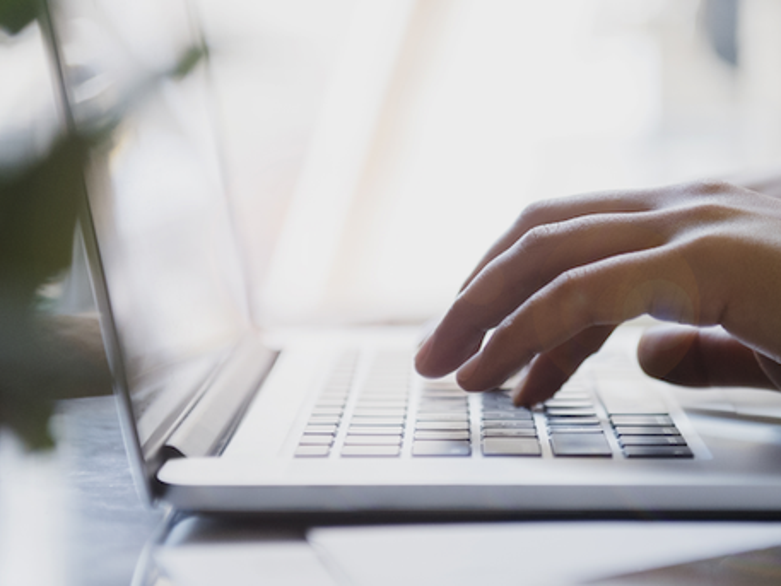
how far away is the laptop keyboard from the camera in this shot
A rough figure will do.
approx. 258 millimetres
